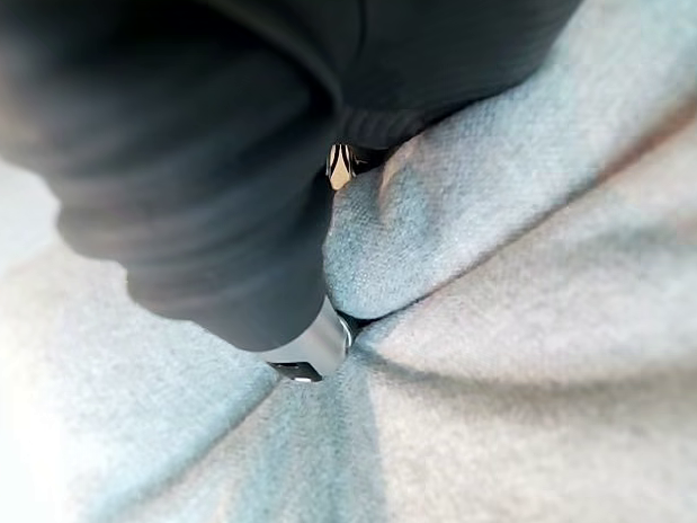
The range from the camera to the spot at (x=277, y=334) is 7 centimeters.
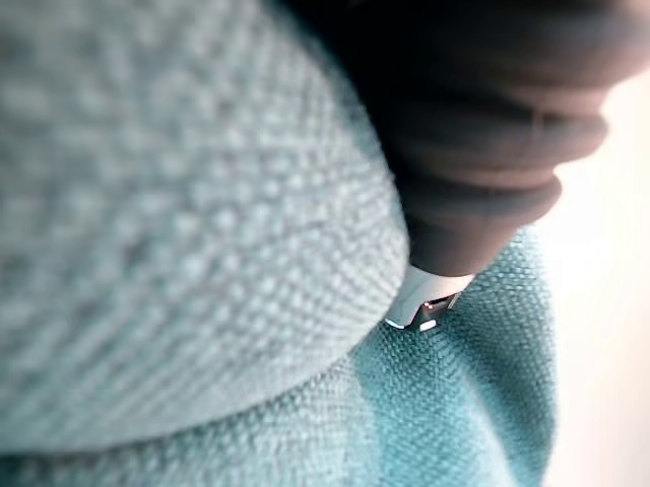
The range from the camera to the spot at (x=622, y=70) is 5 centimeters.
